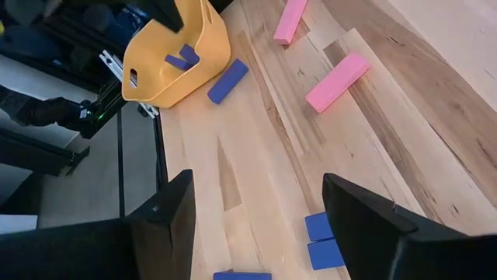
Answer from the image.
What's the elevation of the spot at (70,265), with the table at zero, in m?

0.252

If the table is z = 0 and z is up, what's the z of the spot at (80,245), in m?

0.252

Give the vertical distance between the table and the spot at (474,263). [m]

0.214

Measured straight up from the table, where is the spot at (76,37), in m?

0.154

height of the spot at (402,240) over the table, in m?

0.201

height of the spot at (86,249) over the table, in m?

0.251

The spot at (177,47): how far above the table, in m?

0.016

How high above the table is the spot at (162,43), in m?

0.042

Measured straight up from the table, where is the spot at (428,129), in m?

0.000

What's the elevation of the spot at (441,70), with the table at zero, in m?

0.000

